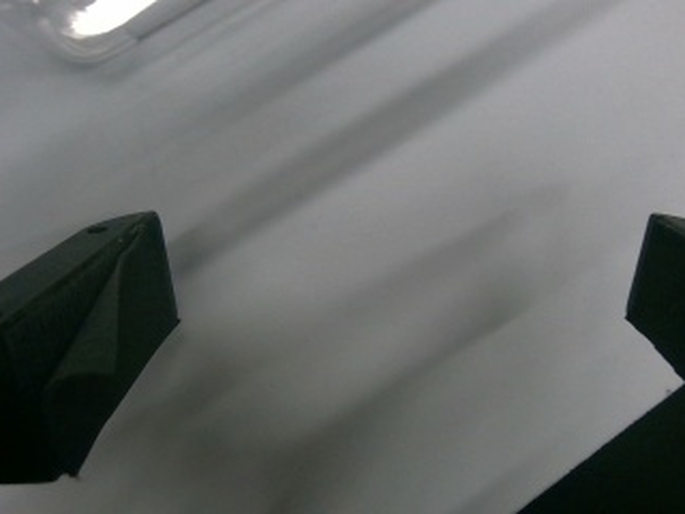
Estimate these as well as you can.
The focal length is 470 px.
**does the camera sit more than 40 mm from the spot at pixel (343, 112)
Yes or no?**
Yes

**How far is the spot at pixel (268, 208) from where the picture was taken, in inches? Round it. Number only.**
4

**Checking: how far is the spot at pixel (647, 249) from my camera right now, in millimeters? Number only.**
82

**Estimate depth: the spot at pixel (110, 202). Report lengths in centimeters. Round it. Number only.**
10

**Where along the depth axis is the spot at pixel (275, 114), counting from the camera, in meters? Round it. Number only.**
0.10

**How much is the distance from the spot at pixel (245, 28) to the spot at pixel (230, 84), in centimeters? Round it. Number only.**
1

